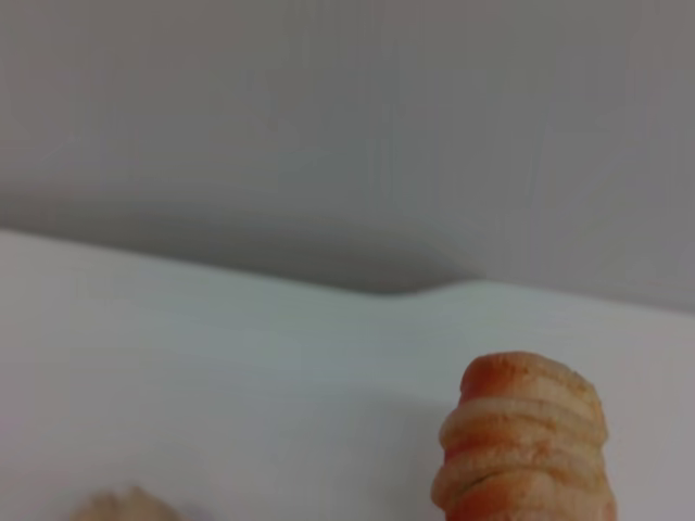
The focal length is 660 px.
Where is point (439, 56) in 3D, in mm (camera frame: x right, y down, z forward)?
(30, -72, 233)

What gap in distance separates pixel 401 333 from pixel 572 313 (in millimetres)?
80

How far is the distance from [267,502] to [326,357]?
6.8cm

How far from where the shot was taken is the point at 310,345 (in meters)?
0.291

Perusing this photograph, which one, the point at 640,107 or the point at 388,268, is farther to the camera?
the point at 388,268

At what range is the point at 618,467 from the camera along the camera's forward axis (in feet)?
0.808

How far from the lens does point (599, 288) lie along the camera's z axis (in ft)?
0.982

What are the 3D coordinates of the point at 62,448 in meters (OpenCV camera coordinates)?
(-0.113, 0.072, 0.257)

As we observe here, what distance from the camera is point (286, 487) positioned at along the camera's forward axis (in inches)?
9.54

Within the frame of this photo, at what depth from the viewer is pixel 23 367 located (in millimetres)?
286

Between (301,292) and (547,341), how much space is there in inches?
4.52

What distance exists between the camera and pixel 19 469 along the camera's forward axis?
0.251m

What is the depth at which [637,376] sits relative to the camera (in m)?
0.276

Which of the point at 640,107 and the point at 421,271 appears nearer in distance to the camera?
the point at 640,107

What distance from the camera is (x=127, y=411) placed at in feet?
0.882

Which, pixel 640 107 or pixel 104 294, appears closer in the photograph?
pixel 640 107

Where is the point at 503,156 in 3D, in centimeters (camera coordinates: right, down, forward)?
(5.8, -4.1, 25.8)

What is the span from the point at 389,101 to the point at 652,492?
0.173 m

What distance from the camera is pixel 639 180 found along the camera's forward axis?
25.2 centimetres

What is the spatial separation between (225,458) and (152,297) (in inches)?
3.83

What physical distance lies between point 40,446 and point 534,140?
0.733 feet
